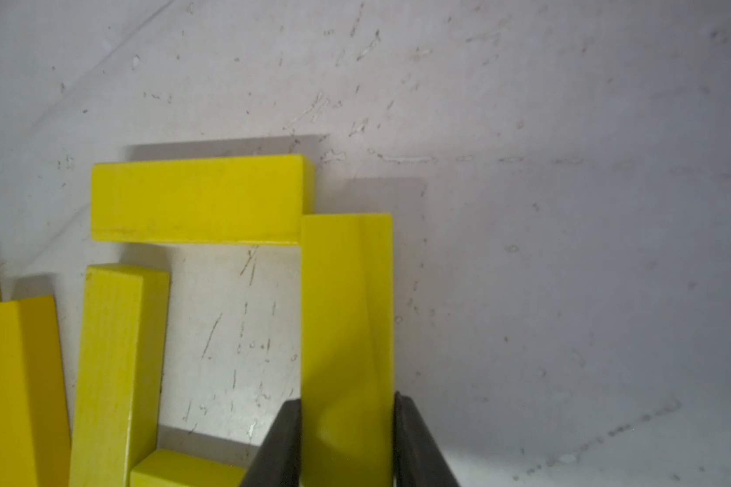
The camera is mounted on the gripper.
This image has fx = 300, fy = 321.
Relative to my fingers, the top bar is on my left.
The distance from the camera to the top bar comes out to 11 centimeters.
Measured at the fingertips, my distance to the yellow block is 4 centimeters.
